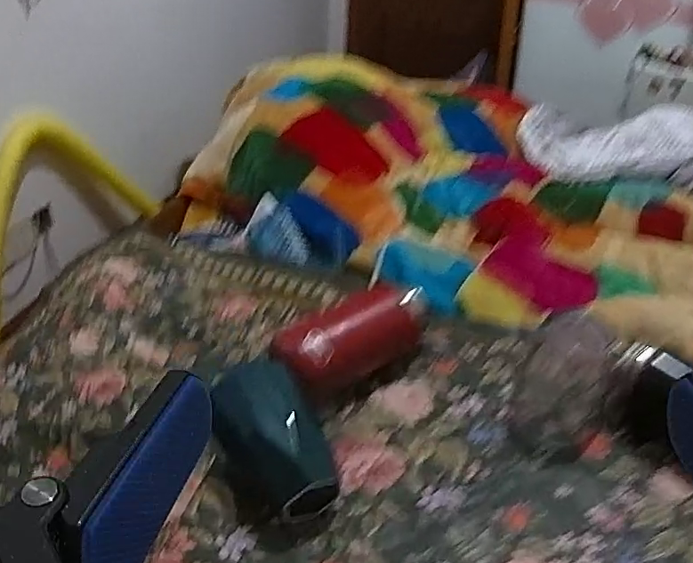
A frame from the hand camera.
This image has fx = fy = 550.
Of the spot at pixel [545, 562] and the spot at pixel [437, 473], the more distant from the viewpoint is the spot at pixel [437, 473].
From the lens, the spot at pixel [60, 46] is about 116.5 cm away.
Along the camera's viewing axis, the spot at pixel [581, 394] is 33.5 cm out.
